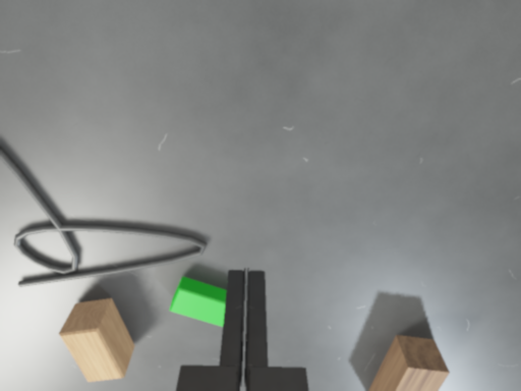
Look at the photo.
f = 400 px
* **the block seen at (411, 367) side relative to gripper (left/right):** right
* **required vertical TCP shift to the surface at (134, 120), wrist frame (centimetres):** up: 4
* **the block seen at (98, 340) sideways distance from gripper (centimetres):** left: 11
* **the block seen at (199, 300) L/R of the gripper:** left
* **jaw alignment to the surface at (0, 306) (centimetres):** left: 20 / down: 11
